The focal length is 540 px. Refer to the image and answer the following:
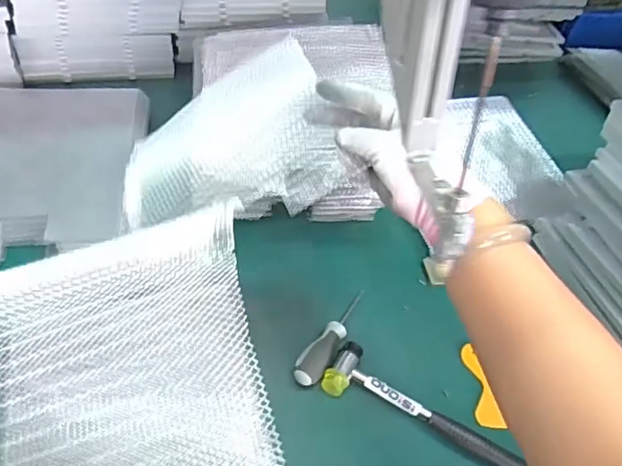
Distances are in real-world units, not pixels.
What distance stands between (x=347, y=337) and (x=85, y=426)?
300mm

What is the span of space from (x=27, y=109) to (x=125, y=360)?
0.479 metres

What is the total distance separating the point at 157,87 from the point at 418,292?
0.623 metres

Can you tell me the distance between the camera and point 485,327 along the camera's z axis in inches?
16.30

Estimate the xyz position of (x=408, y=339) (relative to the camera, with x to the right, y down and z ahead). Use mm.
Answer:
(113, 125, 645)

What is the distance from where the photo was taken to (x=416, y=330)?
2.111ft

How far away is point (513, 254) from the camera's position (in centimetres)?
41.9

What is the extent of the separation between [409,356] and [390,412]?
0.086 metres

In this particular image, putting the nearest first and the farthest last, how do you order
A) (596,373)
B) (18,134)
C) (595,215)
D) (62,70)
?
1. (596,373)
2. (595,215)
3. (18,134)
4. (62,70)

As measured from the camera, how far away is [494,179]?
0.837 m

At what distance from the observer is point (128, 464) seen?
0.464 meters

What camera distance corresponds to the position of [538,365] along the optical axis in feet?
1.259

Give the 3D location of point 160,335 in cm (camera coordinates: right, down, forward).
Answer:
(-14.0, 9.6, 48.6)

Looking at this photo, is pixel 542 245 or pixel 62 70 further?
pixel 62 70

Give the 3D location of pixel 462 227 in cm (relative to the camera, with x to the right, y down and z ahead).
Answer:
(7.4, -0.3, 27.6)

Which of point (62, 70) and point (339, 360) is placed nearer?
point (339, 360)

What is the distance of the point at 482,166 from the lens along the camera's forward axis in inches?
32.84

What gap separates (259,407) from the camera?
50.1cm

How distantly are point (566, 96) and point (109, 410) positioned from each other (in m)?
0.961

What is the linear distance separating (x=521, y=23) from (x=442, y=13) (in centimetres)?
92.0

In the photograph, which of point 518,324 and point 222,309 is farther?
point 222,309

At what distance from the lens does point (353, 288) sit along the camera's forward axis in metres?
0.684

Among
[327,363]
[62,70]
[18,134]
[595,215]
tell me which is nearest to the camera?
[327,363]
